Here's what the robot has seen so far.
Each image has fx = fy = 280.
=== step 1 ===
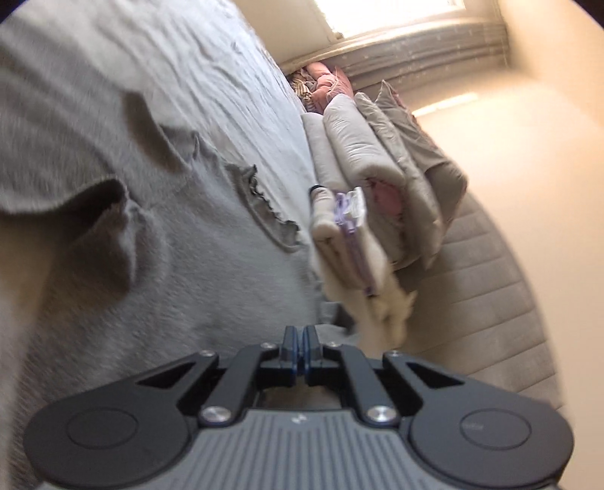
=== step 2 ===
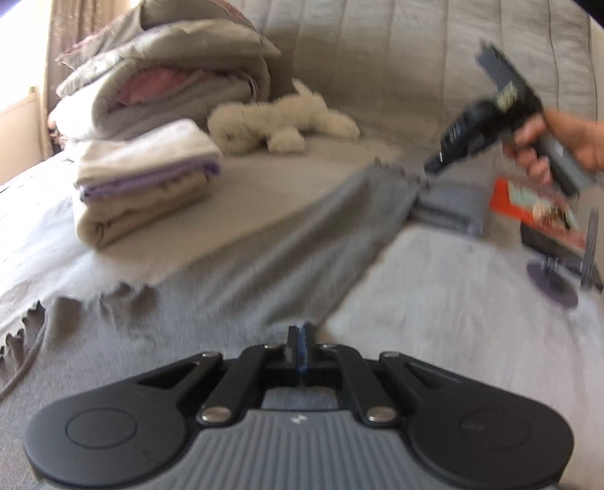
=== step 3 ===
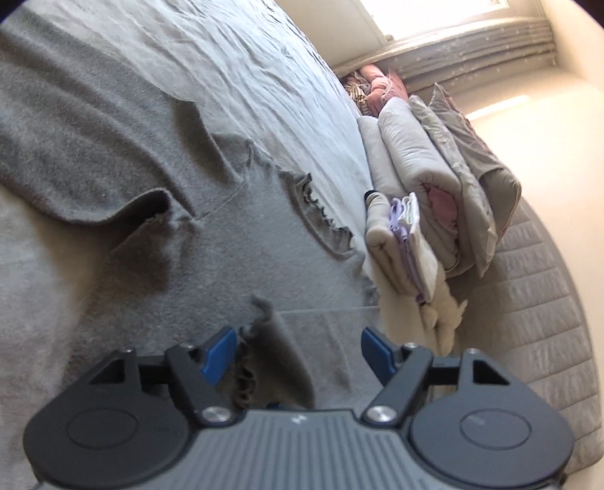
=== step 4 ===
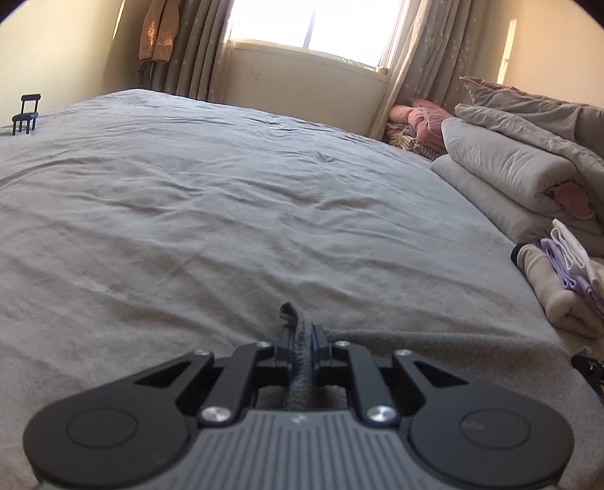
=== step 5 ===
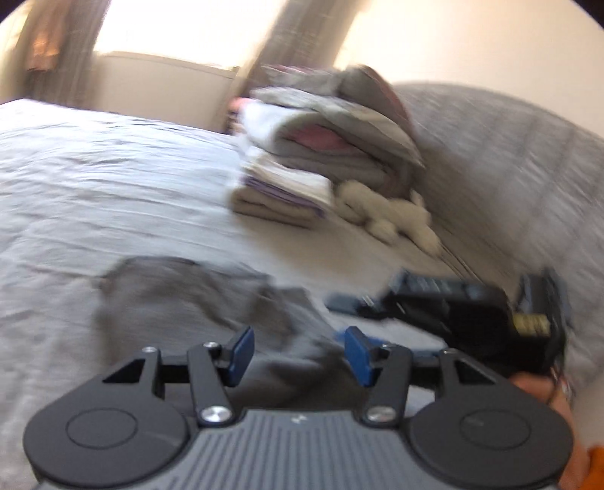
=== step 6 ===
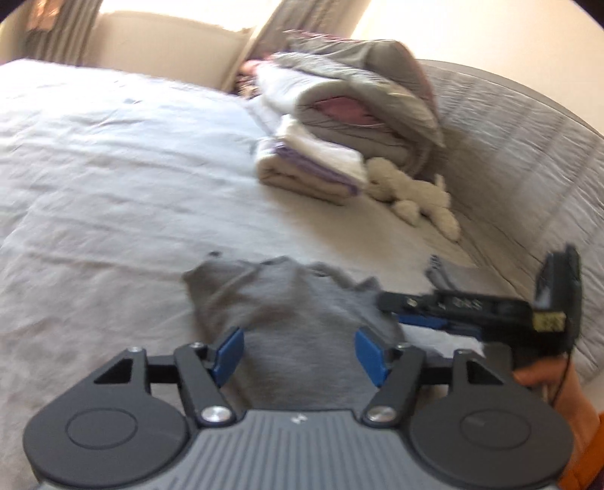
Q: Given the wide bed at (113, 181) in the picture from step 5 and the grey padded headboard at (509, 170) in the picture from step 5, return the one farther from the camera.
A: That would be the grey padded headboard.
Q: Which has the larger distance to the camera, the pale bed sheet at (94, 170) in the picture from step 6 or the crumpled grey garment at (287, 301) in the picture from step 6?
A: I think the pale bed sheet.
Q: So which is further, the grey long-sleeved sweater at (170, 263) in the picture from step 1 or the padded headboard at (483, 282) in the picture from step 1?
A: The padded headboard, it's more distant.
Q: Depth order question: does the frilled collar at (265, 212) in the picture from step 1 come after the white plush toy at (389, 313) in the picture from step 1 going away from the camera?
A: no
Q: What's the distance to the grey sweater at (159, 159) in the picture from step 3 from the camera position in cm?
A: The grey sweater at (159, 159) in the picture from step 3 sits about 16 cm away.
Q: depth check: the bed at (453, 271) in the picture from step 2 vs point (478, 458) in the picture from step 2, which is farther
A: The bed at (453, 271) in the picture from step 2 is farther.
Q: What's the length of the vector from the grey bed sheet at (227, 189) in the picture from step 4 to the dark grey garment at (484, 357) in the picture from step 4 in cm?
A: It comes to 31 cm.
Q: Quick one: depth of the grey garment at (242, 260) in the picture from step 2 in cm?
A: The grey garment at (242, 260) in the picture from step 2 sits about 26 cm away.
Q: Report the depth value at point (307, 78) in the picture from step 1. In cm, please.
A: It's roughly 180 cm from the lens.
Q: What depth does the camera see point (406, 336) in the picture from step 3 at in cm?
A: It's roughly 57 cm from the lens.
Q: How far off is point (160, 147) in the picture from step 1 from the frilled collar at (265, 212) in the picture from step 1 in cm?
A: Approximately 17 cm.
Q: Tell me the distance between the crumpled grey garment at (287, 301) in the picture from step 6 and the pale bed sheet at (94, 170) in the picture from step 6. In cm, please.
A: About 33 cm, straight-line.
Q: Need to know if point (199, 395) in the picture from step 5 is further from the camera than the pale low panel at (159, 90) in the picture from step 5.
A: no
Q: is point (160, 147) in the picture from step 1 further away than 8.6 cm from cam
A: yes
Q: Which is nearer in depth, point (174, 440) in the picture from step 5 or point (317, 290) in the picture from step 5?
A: Point (174, 440) in the picture from step 5 sits closer.
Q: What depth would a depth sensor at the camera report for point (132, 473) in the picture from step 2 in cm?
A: 4 cm.
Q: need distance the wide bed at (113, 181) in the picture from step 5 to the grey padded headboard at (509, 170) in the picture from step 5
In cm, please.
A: My estimate is 105 cm.
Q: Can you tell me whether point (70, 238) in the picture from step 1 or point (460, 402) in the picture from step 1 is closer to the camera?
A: Point (460, 402) in the picture from step 1, it seems.
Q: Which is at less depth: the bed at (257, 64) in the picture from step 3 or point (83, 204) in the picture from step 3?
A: Point (83, 204) in the picture from step 3 is nearer.
